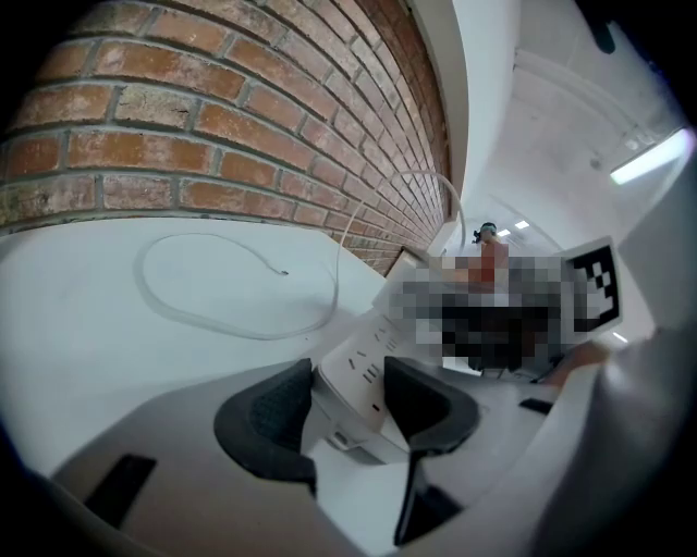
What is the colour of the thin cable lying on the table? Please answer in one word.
White
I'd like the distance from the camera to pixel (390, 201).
roughly 680 millimetres
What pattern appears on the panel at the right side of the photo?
Black and white squares
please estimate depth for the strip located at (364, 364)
roughly 104 millimetres
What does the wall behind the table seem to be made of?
The wall seems to be made of bricks with mortar between them.
